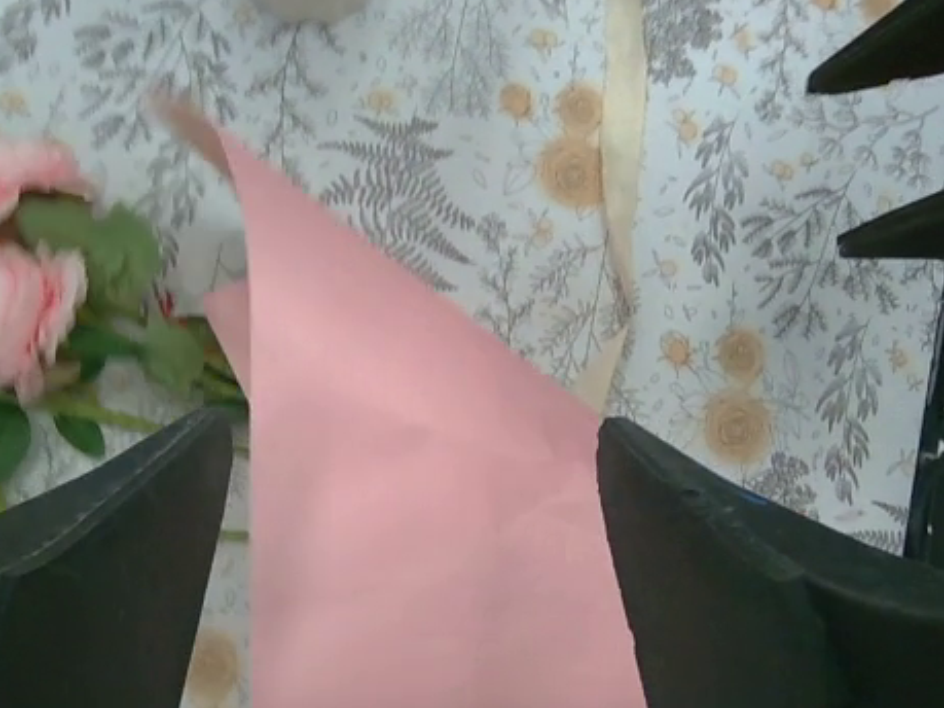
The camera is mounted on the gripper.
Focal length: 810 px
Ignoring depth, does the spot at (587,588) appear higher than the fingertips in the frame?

No.

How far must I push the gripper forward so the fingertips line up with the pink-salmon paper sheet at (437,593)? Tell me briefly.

Looks like 1.9 inches.

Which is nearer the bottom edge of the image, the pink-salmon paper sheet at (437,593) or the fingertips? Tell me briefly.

The pink-salmon paper sheet at (437,593) is closer to the bottom edge than the fingertips.

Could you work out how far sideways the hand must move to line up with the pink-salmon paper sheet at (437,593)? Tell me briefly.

0.4 inches to the right, more or less.

